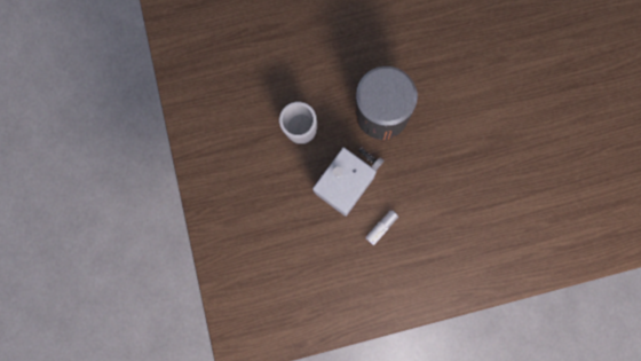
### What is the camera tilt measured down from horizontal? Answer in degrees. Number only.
83

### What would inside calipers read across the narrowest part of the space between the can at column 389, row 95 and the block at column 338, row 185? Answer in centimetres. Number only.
4.2

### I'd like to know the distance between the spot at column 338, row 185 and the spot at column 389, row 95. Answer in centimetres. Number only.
12.7

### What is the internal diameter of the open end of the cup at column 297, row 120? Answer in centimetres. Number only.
4.0

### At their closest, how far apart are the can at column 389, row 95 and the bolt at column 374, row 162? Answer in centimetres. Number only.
1.9

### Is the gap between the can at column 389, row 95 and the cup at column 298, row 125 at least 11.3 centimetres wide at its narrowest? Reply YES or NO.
NO

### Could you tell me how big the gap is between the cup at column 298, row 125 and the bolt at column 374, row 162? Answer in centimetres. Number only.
6.4

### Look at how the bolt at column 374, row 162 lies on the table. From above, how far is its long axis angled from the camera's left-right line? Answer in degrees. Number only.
42

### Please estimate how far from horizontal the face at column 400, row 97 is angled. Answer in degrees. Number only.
0

